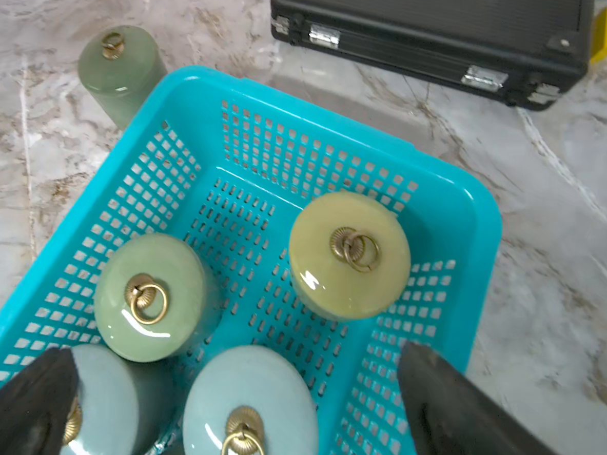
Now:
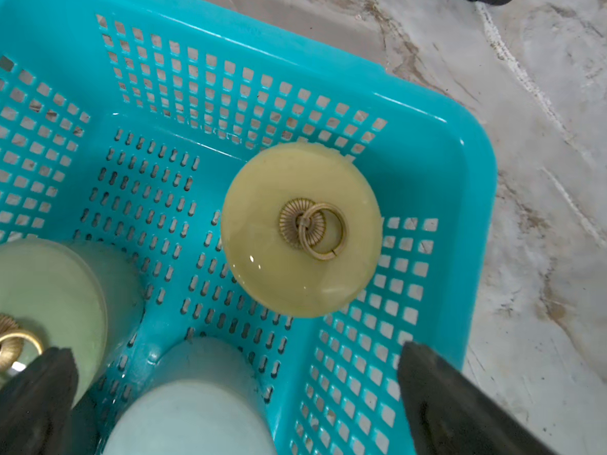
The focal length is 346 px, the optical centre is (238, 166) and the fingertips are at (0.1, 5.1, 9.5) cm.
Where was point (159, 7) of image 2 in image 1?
[262, 98]
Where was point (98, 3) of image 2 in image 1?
[225, 94]
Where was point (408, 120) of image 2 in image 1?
[432, 183]
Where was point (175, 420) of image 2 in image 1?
[246, 369]
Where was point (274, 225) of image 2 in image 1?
[326, 243]
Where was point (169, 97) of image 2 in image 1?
[259, 157]
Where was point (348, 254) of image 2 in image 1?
[380, 270]
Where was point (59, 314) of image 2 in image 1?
[178, 281]
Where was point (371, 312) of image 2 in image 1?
[403, 335]
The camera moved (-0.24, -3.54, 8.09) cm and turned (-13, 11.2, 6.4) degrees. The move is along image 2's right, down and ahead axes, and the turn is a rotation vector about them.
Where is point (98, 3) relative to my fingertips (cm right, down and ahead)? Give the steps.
Same point in image 1: (225, 94)
Lens distortion: small
Corrected for the turn = (225, 94) rotated by (13, -11.2, -6.4) degrees = (138, 9)
Shift in x = 138 - 98 = 40 px
Pixels from centre = 138 - 238 = -100 px
Depth = (focal length · move right - pixels from centre · move ahead) / shift = (346 · (-0.24) - (-100) · 8.09) / 40 = (-83.04 - (-809)) / 40 = 725.96 / 40 = 18.1 cm
Right of the camera ≈ -7.4 cm
Down from the camera ≈ -8.0 cm
Offset = (right, down, depth) - fingertips = (-7.4, -8.0, 18.1) - (0.1, 5.1, 9.5) = (-7.5, -13.1, 8.6) cm
Would the fingertips close on that exact spot? no
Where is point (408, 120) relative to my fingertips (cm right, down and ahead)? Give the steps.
Same point in image 1: (432, 183)
Lens distortion: small
Corrected for the turn = (432, 183) rotated by (13, -11.2, -6.4) degrees = (350, 89)
Shift in x = 350 - 408 = -58 px
Pixels from centre = 350 - 238 = 112 px
Depth = (focal length · move right - pixels from centre · move ahead) / shift = (346 · (-0.24) - 112 · 8.09) / (-58) = (-83.04 - 906.08) / (-58) = -989.12 / (-58) = 17.1 cm
Right of the camera ≈ 8.4 cm
Down from the camera ≈ -2.1 cm
Offset = (right, down, depth) - fingertips = (8.4, -2.1, 17.1) - (0.1, 5.1, 9.5) = (8.3, -7.2, 7.6) cm
Would the fingertips close on that exact spot? no
